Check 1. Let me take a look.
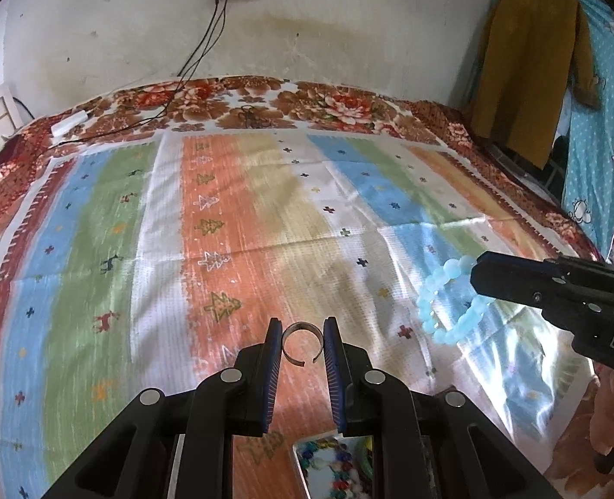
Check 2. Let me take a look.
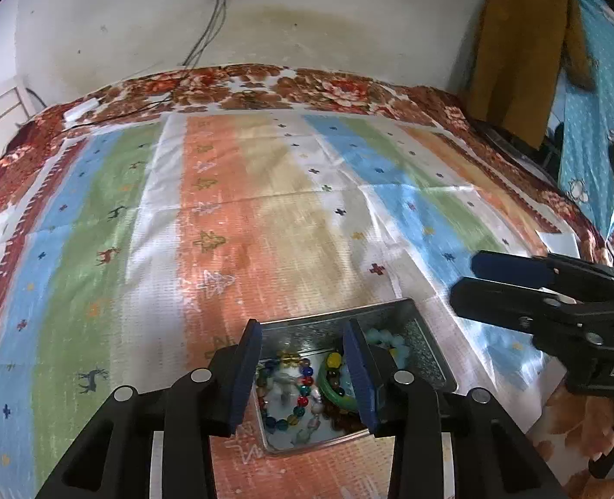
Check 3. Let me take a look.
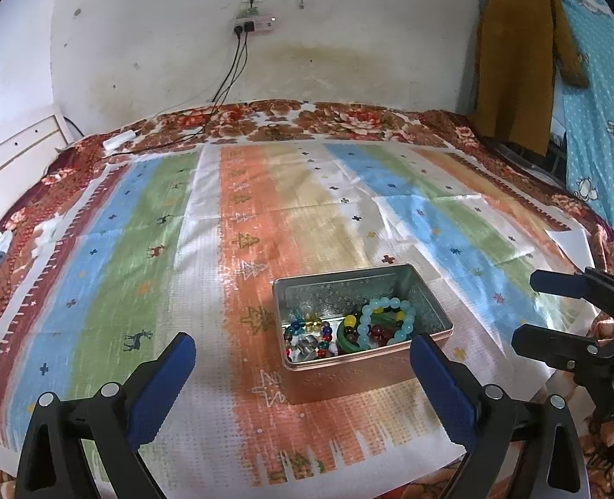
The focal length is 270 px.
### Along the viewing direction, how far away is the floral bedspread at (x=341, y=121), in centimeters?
Approximately 98.8 centimeters.

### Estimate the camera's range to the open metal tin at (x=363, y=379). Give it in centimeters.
Approximately 19.5 centimeters.

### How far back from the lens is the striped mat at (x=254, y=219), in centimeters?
Approximately 44.2 centimeters.

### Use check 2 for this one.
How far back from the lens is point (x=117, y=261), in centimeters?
Approximately 26.7 centimeters.

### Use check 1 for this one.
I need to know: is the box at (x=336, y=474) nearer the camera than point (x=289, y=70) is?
Yes.

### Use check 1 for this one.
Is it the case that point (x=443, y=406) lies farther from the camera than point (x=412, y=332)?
No.

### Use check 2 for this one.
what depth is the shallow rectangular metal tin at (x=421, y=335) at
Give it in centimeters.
Approximately 19.5 centimeters.

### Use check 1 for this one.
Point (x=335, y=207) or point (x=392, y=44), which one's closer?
Point (x=335, y=207).

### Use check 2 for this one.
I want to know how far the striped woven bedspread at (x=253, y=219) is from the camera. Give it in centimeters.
Approximately 35.8 centimeters.

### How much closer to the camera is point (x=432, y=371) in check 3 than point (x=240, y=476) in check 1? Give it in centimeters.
6.7 centimeters.

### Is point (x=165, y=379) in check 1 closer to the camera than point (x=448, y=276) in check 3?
Yes.

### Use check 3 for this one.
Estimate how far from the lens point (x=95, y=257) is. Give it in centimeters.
Approximately 33.7 centimeters.

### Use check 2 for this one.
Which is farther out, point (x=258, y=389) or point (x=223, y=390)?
Point (x=258, y=389).

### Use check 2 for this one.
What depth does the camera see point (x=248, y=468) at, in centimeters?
Approximately 14.9 centimeters.

